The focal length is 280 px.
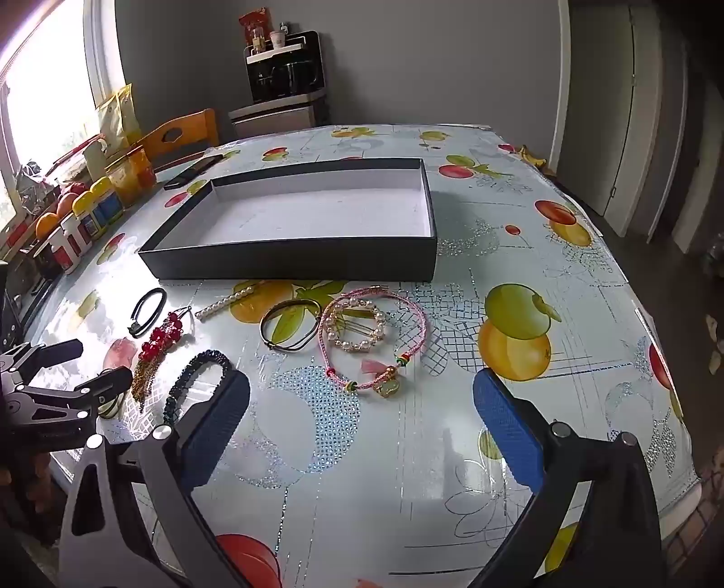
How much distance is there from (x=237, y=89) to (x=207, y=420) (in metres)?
1.720

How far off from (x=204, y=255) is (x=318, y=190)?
0.178m

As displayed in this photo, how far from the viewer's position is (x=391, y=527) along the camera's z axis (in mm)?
100

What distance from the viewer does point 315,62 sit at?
994 mm

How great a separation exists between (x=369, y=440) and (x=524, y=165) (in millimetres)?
490

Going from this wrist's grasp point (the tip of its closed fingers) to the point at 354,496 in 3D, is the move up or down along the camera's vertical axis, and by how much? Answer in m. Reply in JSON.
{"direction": "down", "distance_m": 0.065}

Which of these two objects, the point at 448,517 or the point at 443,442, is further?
the point at 443,442

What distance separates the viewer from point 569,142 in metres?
1.309

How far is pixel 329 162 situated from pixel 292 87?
1.137 metres

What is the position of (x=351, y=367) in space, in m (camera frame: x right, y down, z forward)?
(-0.005, 0.044, 0.169)

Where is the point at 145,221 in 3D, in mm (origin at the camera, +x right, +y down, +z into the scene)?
(-392, -138, 387)

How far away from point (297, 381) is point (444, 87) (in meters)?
1.515

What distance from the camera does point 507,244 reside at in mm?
237

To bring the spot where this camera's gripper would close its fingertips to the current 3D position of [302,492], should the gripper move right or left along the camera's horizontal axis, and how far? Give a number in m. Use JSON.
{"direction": "left", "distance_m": 0.031}

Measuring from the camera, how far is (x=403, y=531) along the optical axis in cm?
9.8

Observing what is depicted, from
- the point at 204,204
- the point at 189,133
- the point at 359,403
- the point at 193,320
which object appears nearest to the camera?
the point at 359,403

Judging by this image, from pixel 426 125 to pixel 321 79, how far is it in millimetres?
905

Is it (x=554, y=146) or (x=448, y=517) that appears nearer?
(x=448, y=517)

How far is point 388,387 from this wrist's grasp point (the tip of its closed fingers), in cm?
3.3

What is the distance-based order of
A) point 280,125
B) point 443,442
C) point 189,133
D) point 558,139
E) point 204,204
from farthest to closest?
point 558,139, point 280,125, point 189,133, point 204,204, point 443,442

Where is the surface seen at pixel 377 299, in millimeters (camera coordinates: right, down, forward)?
(13, 2, 206)

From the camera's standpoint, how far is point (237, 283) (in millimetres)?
235

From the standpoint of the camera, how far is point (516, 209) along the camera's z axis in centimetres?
28.2

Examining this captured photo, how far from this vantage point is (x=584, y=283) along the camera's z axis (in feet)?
0.634

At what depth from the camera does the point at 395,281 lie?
21.6cm

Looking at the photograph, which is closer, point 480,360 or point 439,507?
point 439,507

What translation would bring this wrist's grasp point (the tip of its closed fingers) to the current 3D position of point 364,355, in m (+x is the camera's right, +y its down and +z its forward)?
(0.003, 0.001, 0.045)
